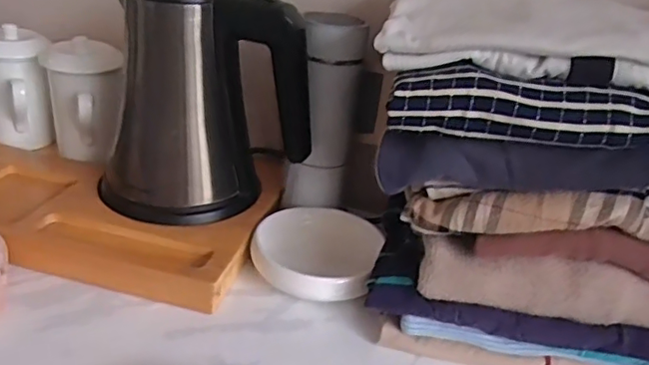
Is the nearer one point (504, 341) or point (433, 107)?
point (433, 107)

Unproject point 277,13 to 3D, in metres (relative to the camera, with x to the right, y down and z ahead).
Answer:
(-0.038, -0.135, 0.463)

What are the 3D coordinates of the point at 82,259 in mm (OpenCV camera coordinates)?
(-200, 64, 478)

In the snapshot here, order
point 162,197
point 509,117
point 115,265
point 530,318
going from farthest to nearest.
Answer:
point 162,197 > point 115,265 > point 530,318 > point 509,117

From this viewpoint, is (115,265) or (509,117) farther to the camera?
(115,265)

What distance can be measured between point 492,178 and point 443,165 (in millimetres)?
33

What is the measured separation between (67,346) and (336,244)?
0.793ft

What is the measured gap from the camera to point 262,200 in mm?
563

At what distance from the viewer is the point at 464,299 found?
417mm

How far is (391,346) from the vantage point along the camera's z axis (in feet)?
1.431

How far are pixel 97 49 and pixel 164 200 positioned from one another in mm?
175

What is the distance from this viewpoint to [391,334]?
0.437 m

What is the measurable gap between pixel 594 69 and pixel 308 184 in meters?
0.278

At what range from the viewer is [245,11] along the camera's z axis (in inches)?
18.37

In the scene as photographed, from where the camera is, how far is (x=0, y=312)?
0.416 metres

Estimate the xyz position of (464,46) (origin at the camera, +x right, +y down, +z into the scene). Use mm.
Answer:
(92, -90, 382)

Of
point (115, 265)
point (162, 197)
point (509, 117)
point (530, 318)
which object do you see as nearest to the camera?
point (509, 117)

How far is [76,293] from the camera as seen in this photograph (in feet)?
1.486

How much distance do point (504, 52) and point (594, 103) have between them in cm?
6.4

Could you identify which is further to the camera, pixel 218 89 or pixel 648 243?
pixel 218 89

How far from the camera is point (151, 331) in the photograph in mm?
430

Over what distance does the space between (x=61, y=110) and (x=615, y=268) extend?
51.7 centimetres

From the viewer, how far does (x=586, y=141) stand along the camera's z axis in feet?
1.172
